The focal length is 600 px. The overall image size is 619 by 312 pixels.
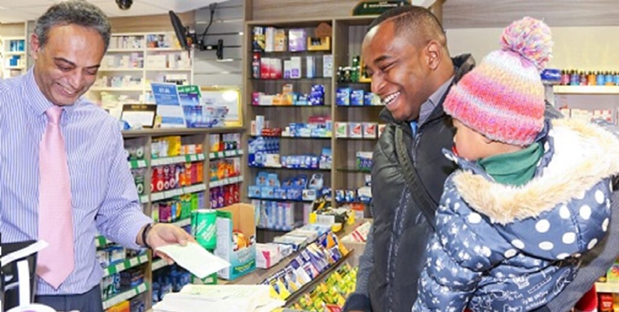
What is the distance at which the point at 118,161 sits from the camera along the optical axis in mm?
2420

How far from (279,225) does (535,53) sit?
6.48 meters

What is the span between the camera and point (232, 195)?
734 centimetres

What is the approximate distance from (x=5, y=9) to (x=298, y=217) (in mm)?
5848

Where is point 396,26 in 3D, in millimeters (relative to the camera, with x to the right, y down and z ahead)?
(283, -421, 1951)

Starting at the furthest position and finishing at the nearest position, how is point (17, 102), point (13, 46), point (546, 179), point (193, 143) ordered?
1. point (13, 46)
2. point (193, 143)
3. point (17, 102)
4. point (546, 179)

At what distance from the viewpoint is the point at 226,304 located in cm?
202

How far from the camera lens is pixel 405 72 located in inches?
76.1

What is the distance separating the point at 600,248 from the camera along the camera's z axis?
1.53 meters

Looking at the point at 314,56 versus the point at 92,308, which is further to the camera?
the point at 314,56

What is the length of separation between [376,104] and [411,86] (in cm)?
529

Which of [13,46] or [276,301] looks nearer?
[276,301]

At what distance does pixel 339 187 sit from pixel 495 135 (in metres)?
6.08

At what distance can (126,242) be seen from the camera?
2305 mm

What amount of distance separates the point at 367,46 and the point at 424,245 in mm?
692

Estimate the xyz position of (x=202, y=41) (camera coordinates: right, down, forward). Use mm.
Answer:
(-1536, -1649, 8617)

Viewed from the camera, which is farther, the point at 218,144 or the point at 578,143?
the point at 218,144

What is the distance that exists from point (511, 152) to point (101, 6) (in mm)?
8929

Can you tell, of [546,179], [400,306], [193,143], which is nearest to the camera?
[546,179]

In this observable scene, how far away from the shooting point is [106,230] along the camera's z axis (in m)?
2.39

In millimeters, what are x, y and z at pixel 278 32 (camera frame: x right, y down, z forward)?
(-394, -1594, 7719)

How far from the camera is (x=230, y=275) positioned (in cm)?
287

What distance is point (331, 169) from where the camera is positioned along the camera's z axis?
7.37 meters
